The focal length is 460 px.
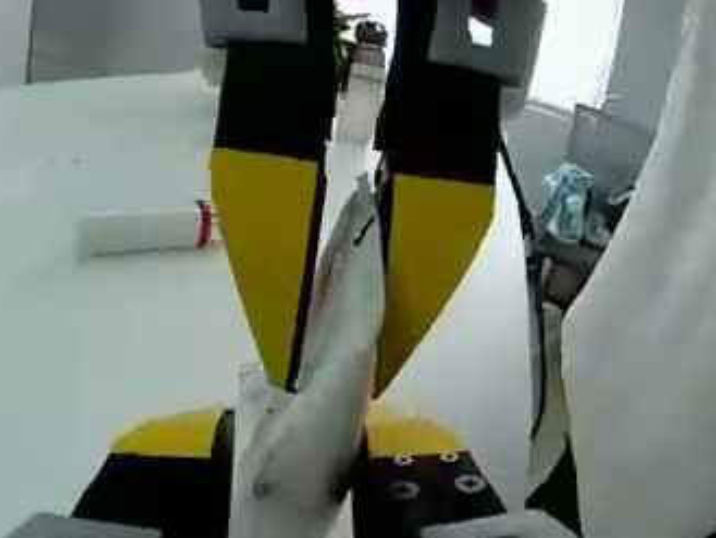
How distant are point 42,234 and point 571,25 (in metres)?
2.50

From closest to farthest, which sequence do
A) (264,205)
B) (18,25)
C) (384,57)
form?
(264,205) < (384,57) < (18,25)

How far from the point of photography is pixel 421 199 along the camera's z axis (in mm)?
84

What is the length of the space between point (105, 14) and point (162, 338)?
3.18 meters

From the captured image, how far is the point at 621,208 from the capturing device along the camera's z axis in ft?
5.06

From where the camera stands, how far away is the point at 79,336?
0.27 metres

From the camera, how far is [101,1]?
7.860 ft

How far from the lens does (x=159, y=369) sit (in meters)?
0.27

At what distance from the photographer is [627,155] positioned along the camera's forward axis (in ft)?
5.22

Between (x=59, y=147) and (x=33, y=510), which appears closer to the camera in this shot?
(x=33, y=510)

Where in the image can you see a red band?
(205, 225)

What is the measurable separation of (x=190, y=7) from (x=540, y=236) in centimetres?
235.5

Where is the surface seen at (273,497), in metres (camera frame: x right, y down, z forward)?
(-0.016, 0.049, 0.089)

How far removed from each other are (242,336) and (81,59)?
3315mm

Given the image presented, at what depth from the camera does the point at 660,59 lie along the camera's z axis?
1.94m

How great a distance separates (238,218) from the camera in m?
0.08

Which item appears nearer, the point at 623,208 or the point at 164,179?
the point at 164,179

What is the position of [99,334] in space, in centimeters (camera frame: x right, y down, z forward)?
(-17.5, 5.1, 27.9)
